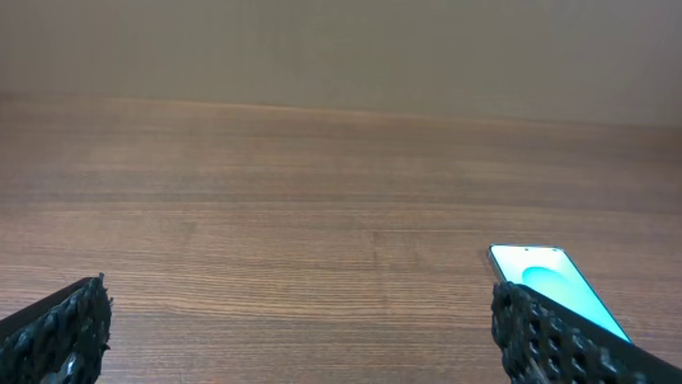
left or right from the jaws to the phone: Right.
the phone along-axis distance ahead of gripper: 20.1 cm.
